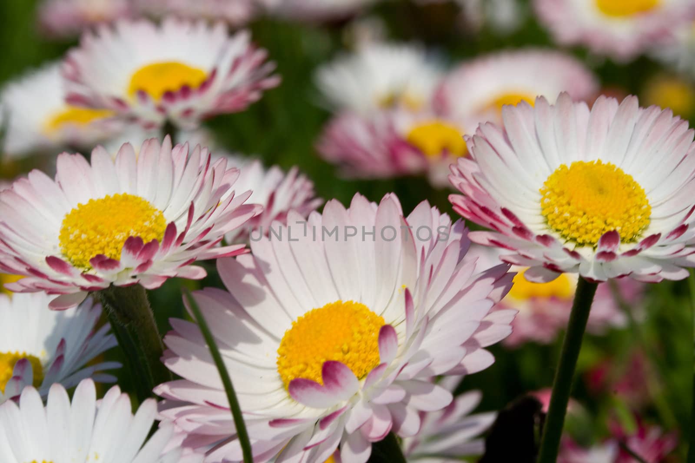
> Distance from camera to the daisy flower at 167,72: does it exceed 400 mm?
no
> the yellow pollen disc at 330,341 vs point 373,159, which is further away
point 373,159
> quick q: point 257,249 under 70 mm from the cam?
no
